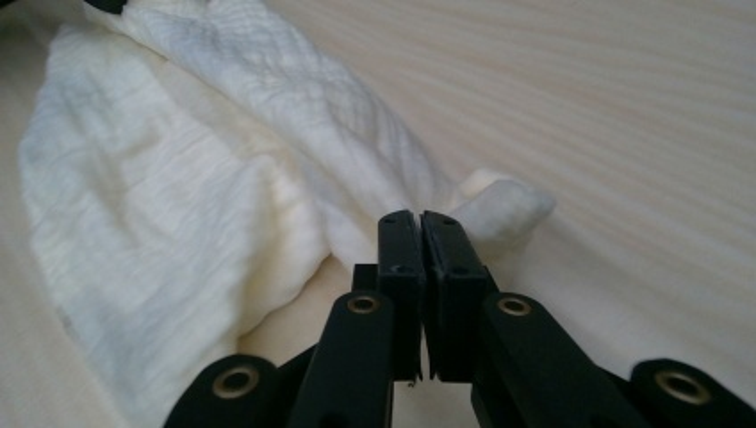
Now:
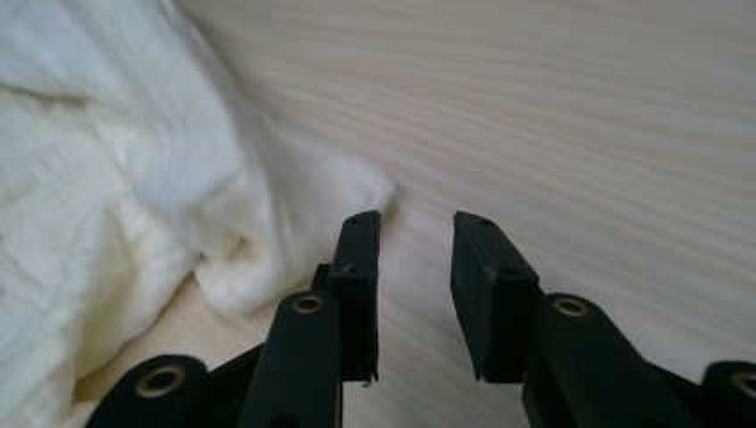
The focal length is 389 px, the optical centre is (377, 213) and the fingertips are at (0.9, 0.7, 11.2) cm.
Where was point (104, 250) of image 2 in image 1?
[258, 213]
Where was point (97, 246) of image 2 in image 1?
[253, 209]
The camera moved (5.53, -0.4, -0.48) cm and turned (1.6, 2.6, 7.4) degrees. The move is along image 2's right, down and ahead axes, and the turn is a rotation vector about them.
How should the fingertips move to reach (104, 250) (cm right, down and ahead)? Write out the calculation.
Match in image 1: (258, 213)
Lens distortion: small
With the camera's turn undone = (258, 213) rotated by (-1.6, -2.6, -7.4) degrees = (240, 241)
Disparity in x = 240 − 104 = 136 px
Pixels from centre = 240 − 377 = -137 px
Depth = (focal length × move right − pixels from centre × move ahead) / disparity = (389 × 5.53 − (-137) × (-0.48)) / 136 = (2151.17 − 65.76) / 136 = 2085.41 / 136 = 15.3 cm
Right of the camera ≈ -10.9 cm
Down from the camera ≈ 1.5 cm
Offset = (right, down, depth) − fingertips = (-10.9, 1.5, 15.3) − (0.9, 0.7, 11.2) = (-11.8, 0.8, 4.1) cm
Is that point where the fingertips would close? no
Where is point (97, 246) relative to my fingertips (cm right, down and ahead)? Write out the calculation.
Match in image 1: (253, 209)
Lens distortion: small
With the camera's turn undone = (253, 209) rotated by (-1.6, -2.6, -7.4) degrees = (234, 237)
Disparity in x = 234 − 97 = 137 px
Pixels from centre = 234 − 377 = -143 px
Depth = (focal length × move right − pixels from centre × move ahead) / disparity = (389 × 5.53 − (-143) × (-0.48)) / 137 = (2151.17 − 68.64) / 137 = 2082.53 / 137 = 15.2 cm
Right of the camera ≈ -11.1 cm
Down from the camera ≈ 1.3 cm
Offset = (right, down, depth) − fingertips = (-11.1, 1.3, 15.2) − (0.9, 0.7, 11.2) = (-12.0, 0.6, 4.0) cm
Is that point where the fingertips would close? no
